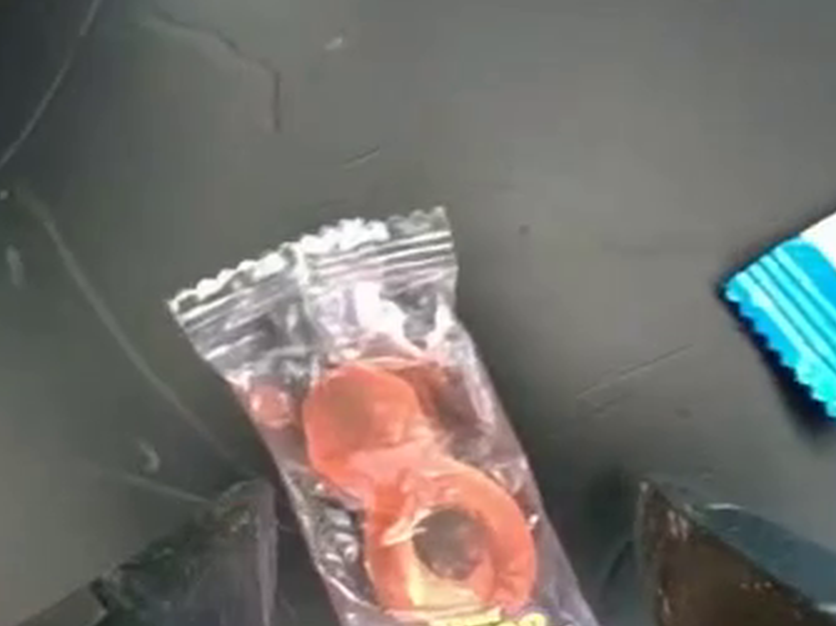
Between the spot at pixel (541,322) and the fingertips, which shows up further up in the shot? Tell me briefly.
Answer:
In the shot, the spot at pixel (541,322) appears further up.
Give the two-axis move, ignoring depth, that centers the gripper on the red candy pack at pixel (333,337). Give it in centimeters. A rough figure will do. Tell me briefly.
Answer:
Jog 2 cm to the left and 2 cm up.
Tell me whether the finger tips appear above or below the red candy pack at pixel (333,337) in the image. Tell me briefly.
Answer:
In the image, the finger tips are below the red candy pack at pixel (333,337).
